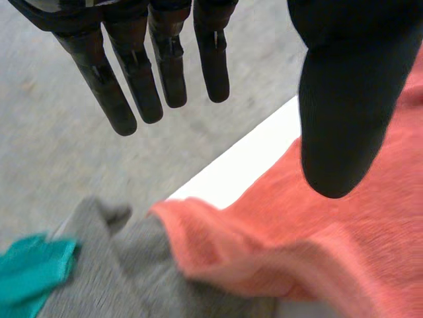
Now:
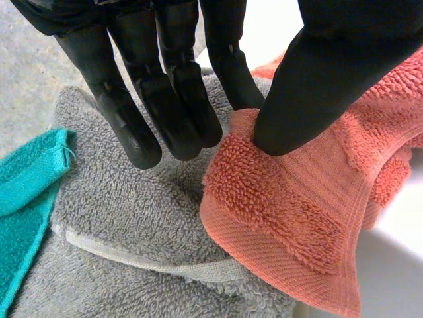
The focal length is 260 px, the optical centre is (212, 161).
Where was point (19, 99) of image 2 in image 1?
[48, 177]
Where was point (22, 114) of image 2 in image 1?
[45, 190]
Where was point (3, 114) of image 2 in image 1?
[30, 188]
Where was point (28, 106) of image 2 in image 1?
[53, 184]
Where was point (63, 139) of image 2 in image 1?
[70, 251]
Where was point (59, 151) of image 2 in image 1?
[64, 262]
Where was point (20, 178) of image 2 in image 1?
[25, 276]
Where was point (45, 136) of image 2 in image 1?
[57, 244]
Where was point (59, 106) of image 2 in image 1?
[75, 215]
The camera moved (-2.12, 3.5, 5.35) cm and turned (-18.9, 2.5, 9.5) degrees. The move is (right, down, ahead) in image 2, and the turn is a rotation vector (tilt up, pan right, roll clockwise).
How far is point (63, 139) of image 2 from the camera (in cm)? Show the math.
Match in image 1: (70, 251)
Lens distortion: small
Without the rotation = (70, 251) rotated by (18.9, -2.5, -9.5) degrees = (75, 185)
Disparity in y = 185 - 139 = 46 px
Pixels from centre = 185 - 161 = 24 px
Depth = (focal length · move down - pixels from centre · move ahead) / disparity = (260 · 3.5 - 24 · 5.35) / 46 = (910 - 128.4) / 46 = 781.6 / 46 = 17.0 cm
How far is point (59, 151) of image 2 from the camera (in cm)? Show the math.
Match in image 1: (64, 262)
Lens distortion: small
Without the rotation = (64, 262) rotated by (18.9, -2.5, -9.5) degrees = (72, 195)
Disparity in y = 195 - 151 = 44 px
Pixels from centre = 195 - 161 = 34 px
Depth = (focal length · move down - pixels from centre · move ahead) / disparity = (260 · 3.5 - 34 · 5.35) / 44 = (910 - 181.9) / 44 = 728.1 / 44 = 16.5 cm
